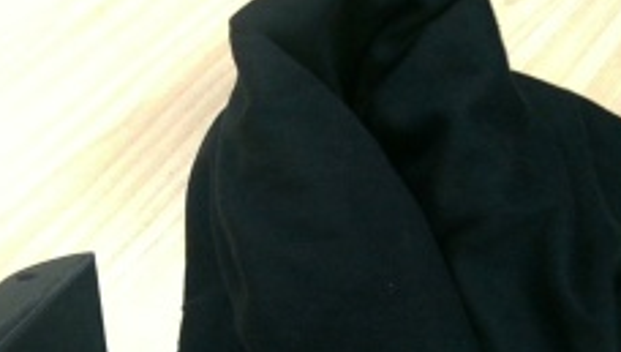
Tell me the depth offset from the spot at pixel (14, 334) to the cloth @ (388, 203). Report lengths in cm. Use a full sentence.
Compared with the spot at pixel (14, 334), the cloth @ (388, 203) is farther from the lens by 9.5 centimetres.
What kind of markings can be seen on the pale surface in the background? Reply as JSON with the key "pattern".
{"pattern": "wood grain streaks"}
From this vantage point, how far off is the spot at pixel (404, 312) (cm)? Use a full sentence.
The scene depth at the spot at pixel (404, 312) is 14.9 centimetres.
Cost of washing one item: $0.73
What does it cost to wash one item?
$0.73
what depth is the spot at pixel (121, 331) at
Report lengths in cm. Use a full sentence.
The distance between the lens and the spot at pixel (121, 331) is 23.6 centimetres.
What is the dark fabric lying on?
A light wooden surface
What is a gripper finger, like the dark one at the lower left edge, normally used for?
It is used to grasp and hold objects.
